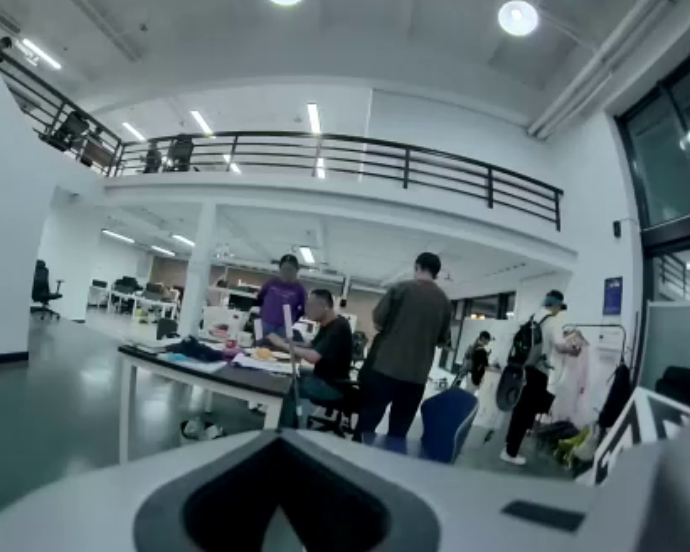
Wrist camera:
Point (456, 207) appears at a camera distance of 3.2 m.
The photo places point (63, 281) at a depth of 2.8 m.
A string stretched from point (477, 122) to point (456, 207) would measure 1.9 m.
